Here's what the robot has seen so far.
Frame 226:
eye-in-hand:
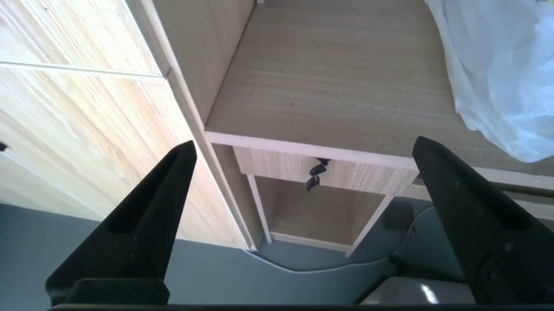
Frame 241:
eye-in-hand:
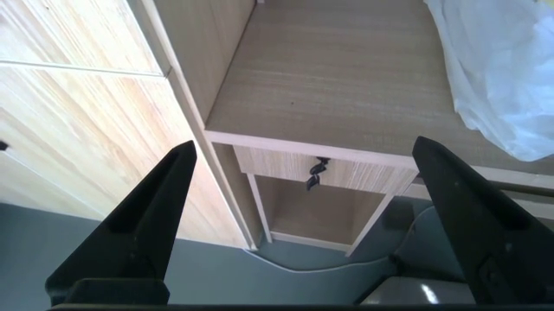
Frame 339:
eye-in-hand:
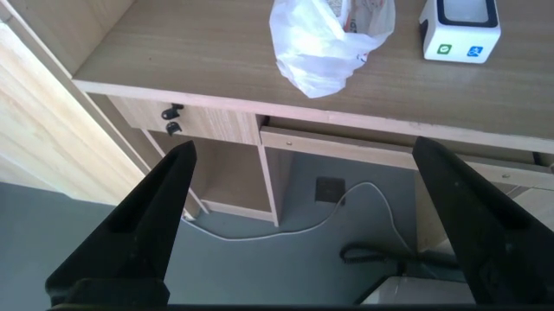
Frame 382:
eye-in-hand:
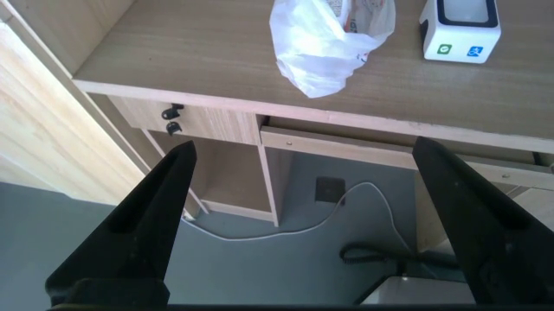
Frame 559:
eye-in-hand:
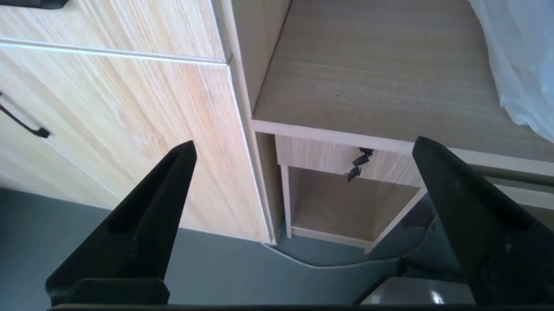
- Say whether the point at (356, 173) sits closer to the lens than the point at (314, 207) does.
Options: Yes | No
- Yes
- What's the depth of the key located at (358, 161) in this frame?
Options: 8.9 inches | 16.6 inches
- 16.6 inches
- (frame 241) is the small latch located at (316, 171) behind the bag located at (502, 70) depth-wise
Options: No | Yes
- Yes
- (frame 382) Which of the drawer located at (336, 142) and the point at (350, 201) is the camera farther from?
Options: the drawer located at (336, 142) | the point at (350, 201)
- the point at (350, 201)
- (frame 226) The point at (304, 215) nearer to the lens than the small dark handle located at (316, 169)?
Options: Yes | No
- No
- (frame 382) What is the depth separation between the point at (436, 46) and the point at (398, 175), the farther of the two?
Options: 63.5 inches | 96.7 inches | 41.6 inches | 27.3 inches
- 27.3 inches
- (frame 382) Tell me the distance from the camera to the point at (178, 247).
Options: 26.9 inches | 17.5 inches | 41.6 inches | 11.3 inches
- 41.6 inches
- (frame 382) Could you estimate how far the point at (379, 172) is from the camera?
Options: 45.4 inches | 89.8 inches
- 45.4 inches
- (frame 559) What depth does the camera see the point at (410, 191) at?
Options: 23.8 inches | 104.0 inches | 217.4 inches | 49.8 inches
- 23.8 inches
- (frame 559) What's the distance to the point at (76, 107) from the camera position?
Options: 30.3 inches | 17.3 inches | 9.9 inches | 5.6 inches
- 17.3 inches
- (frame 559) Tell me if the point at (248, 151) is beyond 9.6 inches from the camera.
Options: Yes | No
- Yes
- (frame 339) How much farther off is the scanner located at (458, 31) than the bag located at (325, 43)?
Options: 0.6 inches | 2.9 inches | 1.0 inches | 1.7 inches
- 2.9 inches
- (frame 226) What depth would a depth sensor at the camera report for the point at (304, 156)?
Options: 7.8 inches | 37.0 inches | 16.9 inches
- 16.9 inches
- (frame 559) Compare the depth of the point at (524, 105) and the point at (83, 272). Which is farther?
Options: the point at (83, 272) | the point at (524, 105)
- the point at (524, 105)
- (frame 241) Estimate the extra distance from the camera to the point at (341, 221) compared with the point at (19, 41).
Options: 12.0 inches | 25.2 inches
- 25.2 inches
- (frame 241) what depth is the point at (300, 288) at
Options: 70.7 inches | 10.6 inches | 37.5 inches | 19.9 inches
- 37.5 inches
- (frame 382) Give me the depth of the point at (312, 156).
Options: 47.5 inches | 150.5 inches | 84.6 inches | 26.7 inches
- 47.5 inches
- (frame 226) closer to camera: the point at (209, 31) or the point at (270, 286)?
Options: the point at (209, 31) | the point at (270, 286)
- the point at (209, 31)
